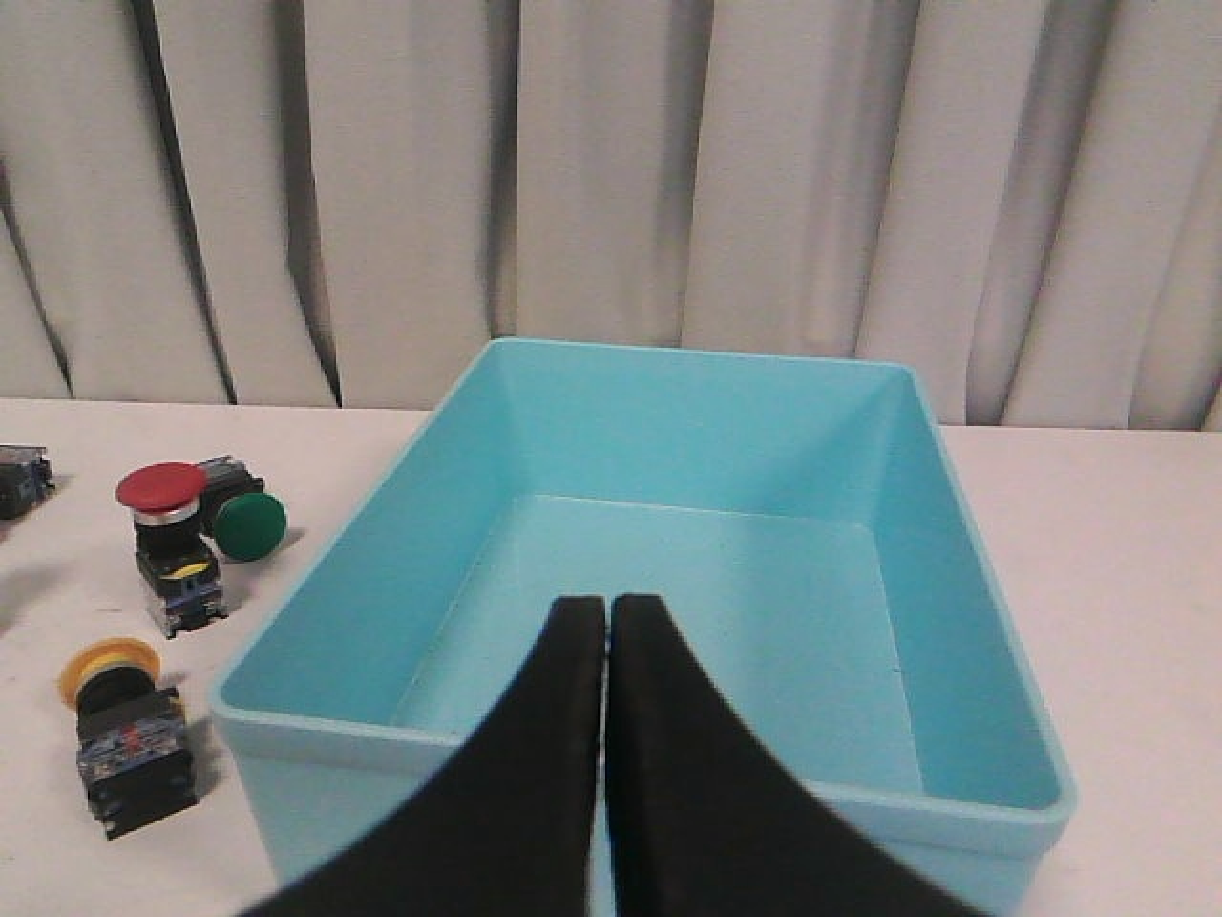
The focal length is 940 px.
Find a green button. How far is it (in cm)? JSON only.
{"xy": [249, 526], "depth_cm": 50.8}
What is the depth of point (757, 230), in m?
0.603
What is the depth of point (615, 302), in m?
0.641
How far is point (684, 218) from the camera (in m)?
0.630
